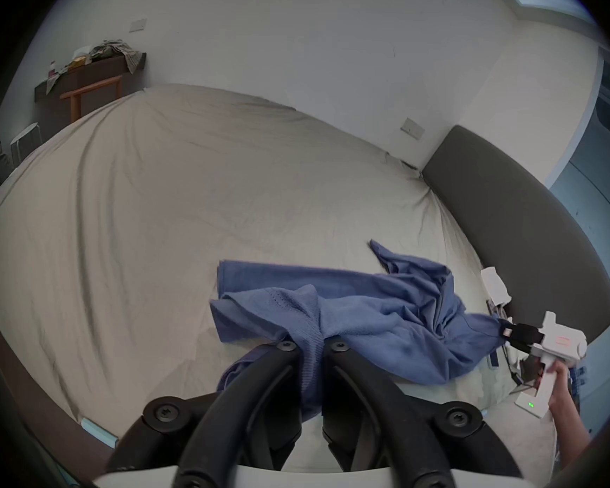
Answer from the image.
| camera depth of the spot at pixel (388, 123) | 44 inches |
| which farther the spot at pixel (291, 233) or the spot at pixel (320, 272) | The spot at pixel (291, 233) |
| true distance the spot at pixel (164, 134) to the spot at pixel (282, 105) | 33 inches |
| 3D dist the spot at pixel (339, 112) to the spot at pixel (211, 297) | 51 inches |
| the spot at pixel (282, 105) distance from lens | 41 inches |
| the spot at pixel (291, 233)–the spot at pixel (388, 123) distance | 49 inches |
